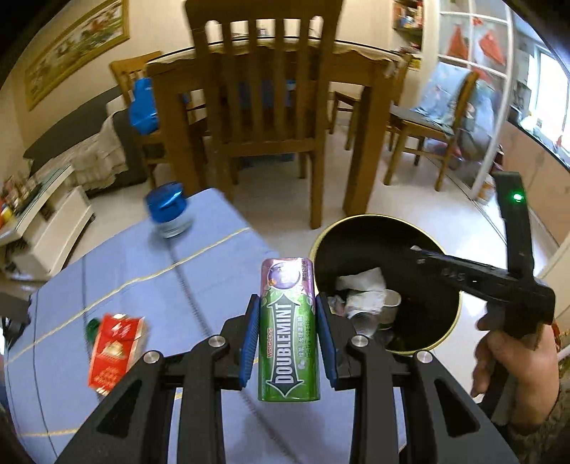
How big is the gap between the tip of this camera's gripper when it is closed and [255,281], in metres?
0.11

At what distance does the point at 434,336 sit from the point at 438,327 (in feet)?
0.08

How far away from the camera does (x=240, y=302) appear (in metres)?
0.22

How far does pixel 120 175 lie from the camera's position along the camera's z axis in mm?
1167

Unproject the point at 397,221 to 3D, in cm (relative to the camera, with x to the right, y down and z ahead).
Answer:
(19.3, -4.3, 34.5)

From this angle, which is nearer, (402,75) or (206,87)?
(206,87)

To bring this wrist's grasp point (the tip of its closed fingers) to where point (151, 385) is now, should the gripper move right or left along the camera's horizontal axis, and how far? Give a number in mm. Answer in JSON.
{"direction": "left", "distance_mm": 42}

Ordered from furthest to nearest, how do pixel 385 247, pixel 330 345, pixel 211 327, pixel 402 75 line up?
pixel 402 75 → pixel 385 247 → pixel 211 327 → pixel 330 345

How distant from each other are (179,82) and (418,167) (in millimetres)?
1672

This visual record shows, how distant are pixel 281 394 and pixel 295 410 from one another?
89mm

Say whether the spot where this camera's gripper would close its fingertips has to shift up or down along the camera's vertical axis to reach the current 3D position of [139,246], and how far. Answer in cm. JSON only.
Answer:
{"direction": "up", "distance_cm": 3.5}

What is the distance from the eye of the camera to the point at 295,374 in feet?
0.29

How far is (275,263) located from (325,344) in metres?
0.06

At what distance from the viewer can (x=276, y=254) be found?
10.36 inches

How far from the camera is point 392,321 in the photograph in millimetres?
396

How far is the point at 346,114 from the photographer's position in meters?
1.86

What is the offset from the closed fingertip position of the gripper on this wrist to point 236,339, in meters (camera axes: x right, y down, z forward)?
(-0.020, 0.002, -0.050)

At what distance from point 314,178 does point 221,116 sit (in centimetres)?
39.3

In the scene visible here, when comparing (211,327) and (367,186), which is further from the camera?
(367,186)

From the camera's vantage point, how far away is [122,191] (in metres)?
1.24

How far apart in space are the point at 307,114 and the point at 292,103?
0.207 feet

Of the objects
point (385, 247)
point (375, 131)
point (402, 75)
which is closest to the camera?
point (385, 247)

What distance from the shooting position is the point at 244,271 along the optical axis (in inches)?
9.67

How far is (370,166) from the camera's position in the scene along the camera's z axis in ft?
2.57

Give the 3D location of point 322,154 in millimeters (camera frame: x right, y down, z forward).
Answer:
(124, -318, 701)

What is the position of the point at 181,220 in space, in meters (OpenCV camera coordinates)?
(-0.145, -0.035, 0.277)

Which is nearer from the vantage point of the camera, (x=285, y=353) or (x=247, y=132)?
(x=285, y=353)
